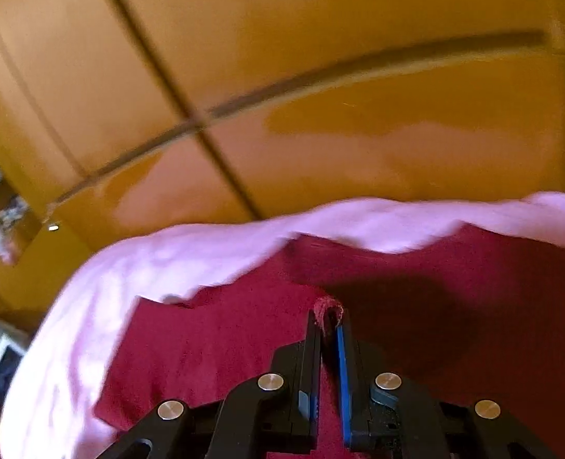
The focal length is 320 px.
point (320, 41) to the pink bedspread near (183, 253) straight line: 34.6 cm
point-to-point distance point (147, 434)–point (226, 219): 53.0 cm
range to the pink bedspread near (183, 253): 47.1 cm
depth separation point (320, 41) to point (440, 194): 7.7 cm
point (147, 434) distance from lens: 5.8 cm
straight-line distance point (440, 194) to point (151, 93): 43.1 cm
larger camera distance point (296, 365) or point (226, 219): point (226, 219)
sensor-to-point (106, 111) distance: 48.5 cm
